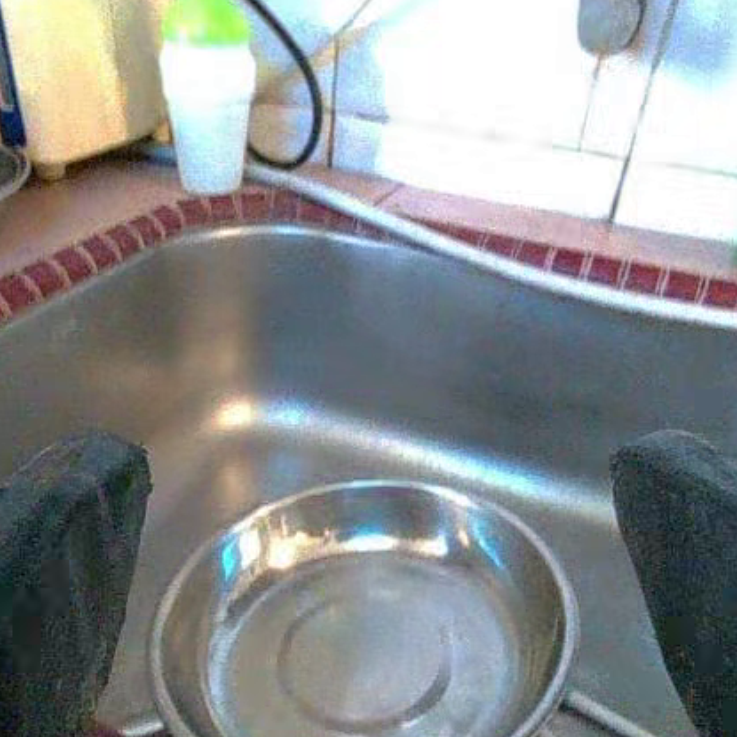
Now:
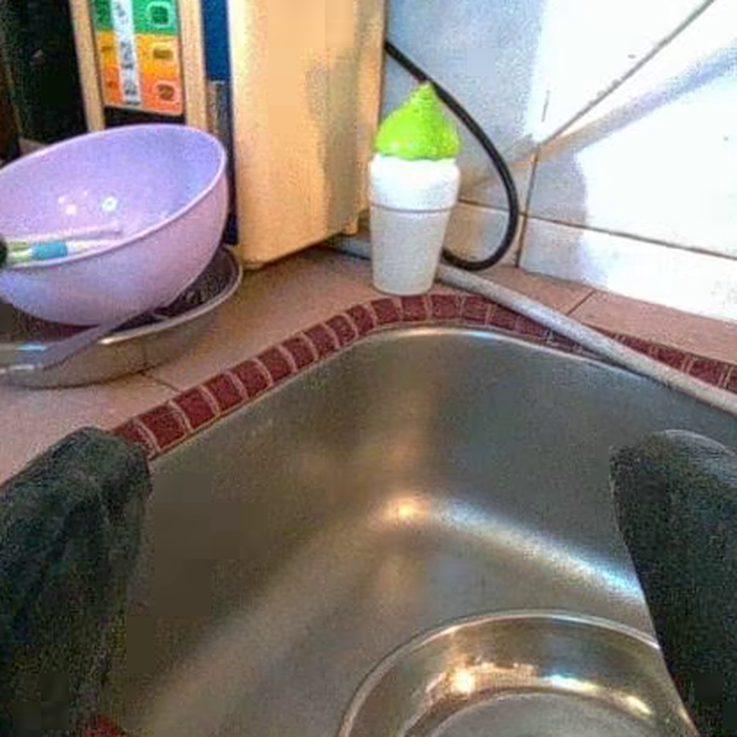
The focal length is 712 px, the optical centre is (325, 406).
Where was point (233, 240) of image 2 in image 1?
[21, 139]
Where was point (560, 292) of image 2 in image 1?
[370, 185]
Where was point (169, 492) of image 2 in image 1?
out of view
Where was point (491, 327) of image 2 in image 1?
[303, 223]
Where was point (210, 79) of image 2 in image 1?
out of view
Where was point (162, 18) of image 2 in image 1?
out of view
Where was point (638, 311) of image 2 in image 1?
[442, 199]
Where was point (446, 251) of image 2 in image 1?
[255, 150]
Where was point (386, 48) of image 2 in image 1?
out of view
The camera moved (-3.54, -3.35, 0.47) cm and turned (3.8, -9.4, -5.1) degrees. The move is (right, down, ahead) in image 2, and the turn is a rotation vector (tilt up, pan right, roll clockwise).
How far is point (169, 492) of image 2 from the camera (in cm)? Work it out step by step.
Match in image 1: out of view, so can't triangulate
Estimated depth ≈ 32.0 cm
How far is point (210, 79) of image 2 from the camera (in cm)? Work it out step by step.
Match in image 1: out of view, so can't triangulate
Estimated depth ≈ 38.2 cm
